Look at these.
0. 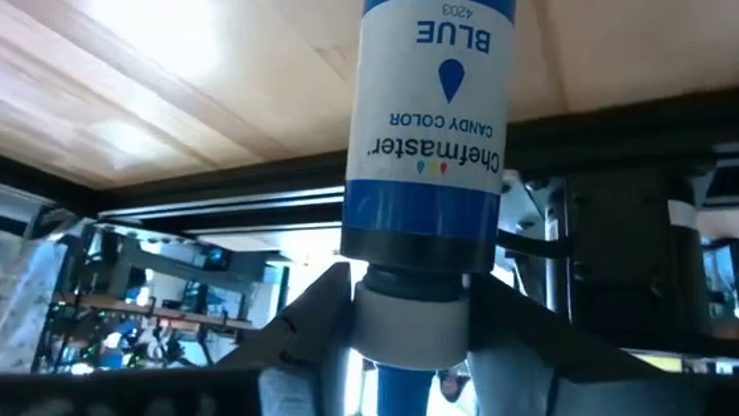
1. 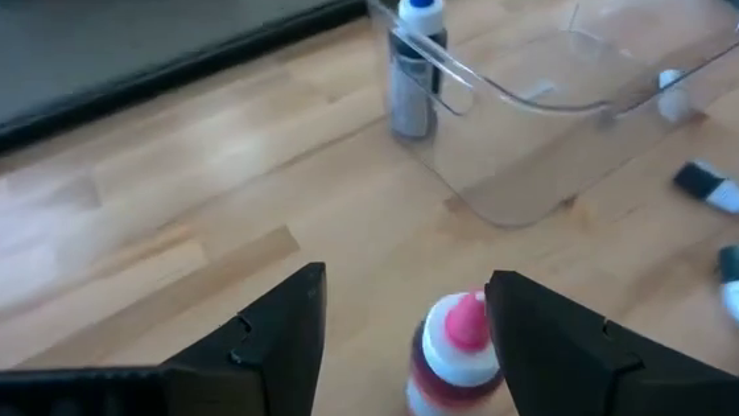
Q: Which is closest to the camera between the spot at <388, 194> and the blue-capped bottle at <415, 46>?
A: blue-capped bottle at <415, 46>
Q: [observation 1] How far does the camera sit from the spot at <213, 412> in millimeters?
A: 42
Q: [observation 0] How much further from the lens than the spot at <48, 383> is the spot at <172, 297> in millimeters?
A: 2766
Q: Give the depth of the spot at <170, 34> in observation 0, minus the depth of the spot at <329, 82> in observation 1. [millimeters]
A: -214
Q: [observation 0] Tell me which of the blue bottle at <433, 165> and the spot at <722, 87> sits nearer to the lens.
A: blue bottle at <433, 165>
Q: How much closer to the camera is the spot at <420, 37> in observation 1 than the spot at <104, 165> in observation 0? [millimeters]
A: 66
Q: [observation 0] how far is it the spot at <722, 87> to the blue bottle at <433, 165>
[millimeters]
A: 135
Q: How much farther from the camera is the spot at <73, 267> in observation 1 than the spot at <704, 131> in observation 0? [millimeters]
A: 118
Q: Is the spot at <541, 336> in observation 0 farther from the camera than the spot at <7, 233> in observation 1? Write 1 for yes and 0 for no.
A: 0
